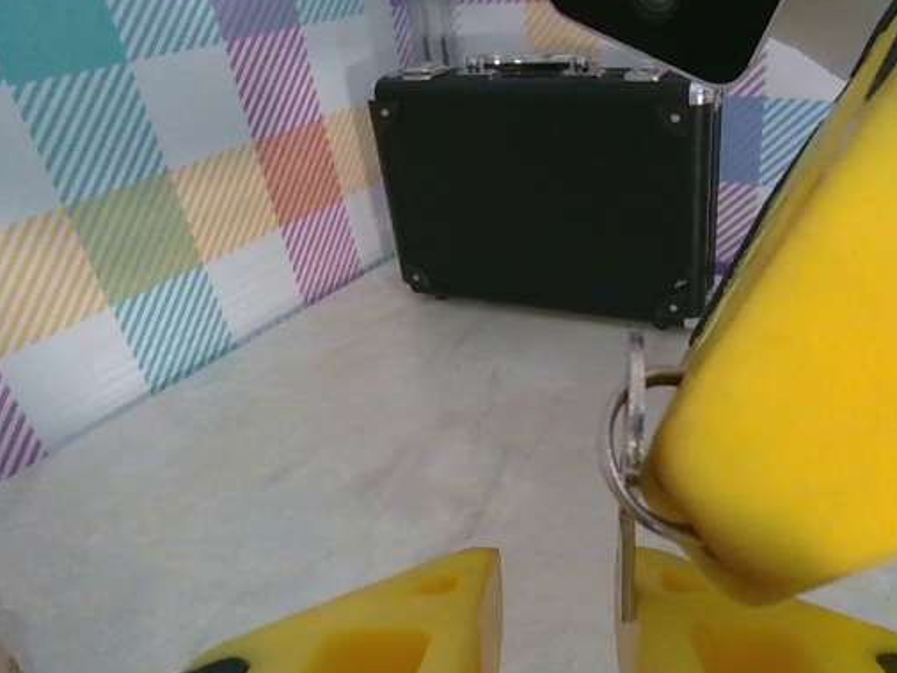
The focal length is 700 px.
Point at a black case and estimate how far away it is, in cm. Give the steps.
Pixel: (553, 180)
Endpoints: (380, 161), (717, 205)
Apparent size = √((717 - 380)² + (205 - 161)²) = 340 px
Actual size ≈ 29.7 cm
Depth = focal length × actual size / apparent size = 700 × 29.7 / 340 = 61.1 cm
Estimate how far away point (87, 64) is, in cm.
51.8
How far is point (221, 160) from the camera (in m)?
0.624
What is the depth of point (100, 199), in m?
0.542
